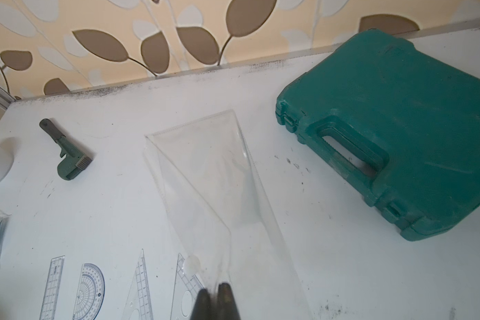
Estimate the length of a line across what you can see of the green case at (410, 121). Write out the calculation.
Actual span ≈ 18.6 cm
Edge pixels: (352, 185), (458, 70)
Span in the image = sqrt((458 - 352)^2 + (185 - 70)^2) = 156 px
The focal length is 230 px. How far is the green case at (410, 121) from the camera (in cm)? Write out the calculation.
Depth = focal length * actual span / span in the image = 230 * 18.6 / 156 = 27.4 cm
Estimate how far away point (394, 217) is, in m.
0.256
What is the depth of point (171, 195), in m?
0.387
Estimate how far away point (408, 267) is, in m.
0.259
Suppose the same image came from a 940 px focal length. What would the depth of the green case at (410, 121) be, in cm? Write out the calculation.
Depth = focal length * actual span / span in the image = 940 * 18.6 / 156 = 112.1 cm
